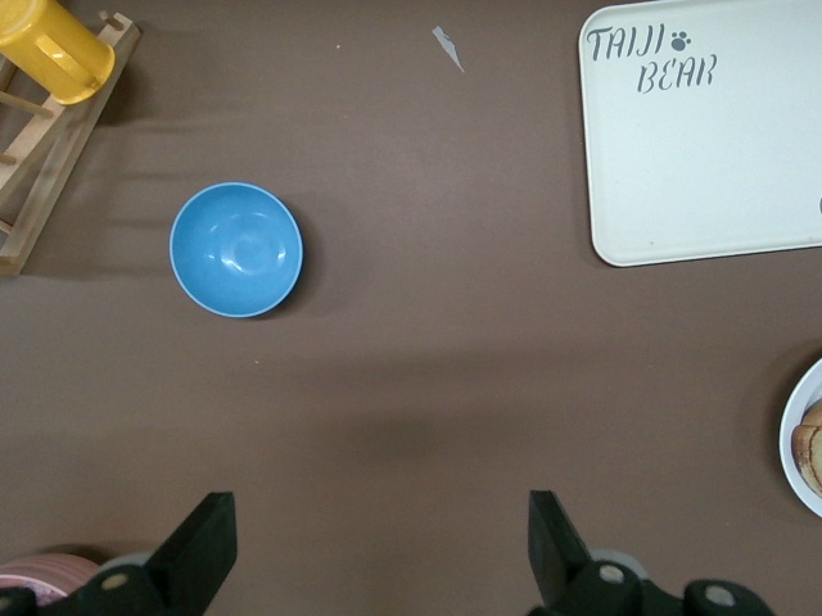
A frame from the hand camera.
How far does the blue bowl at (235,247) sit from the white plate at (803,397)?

~62.9cm

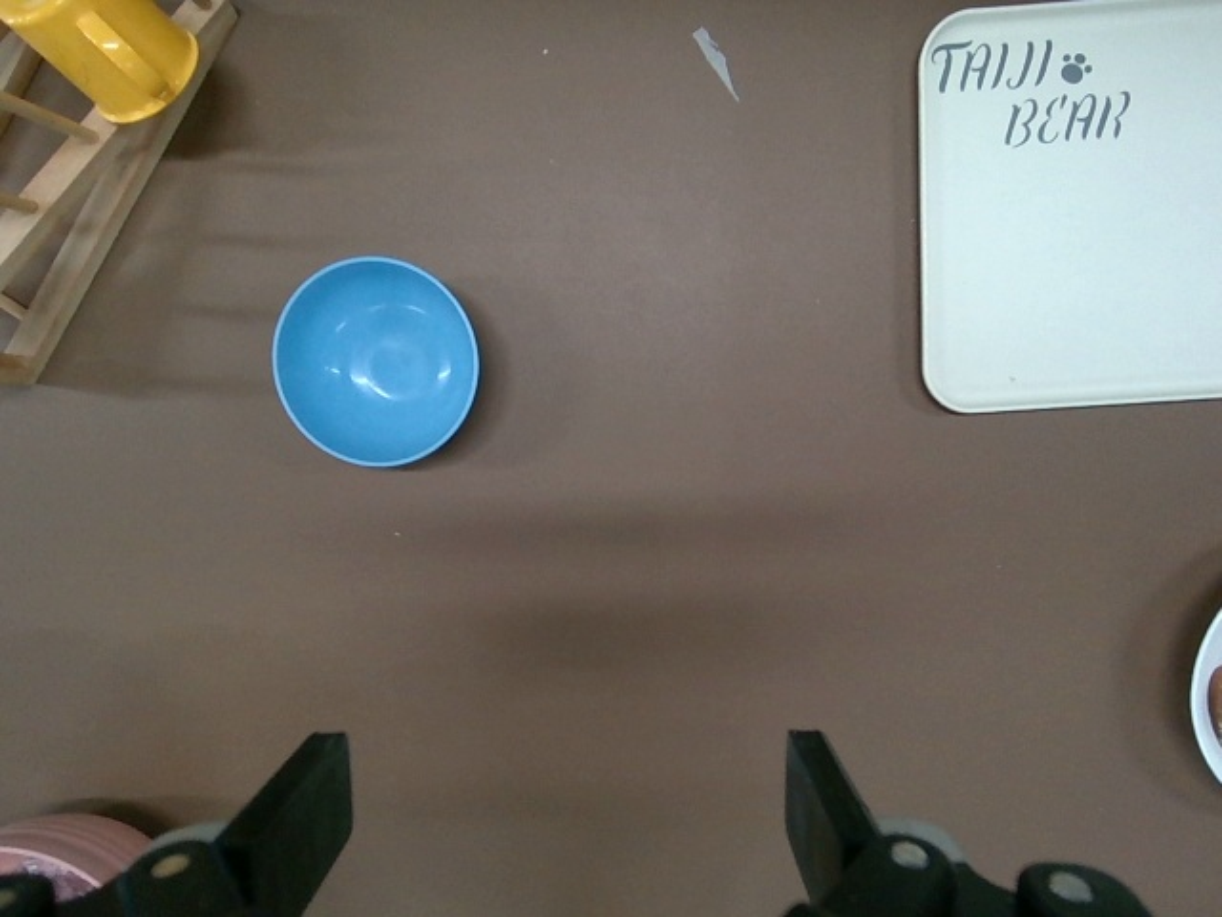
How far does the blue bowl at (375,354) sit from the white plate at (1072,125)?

~49.9cm

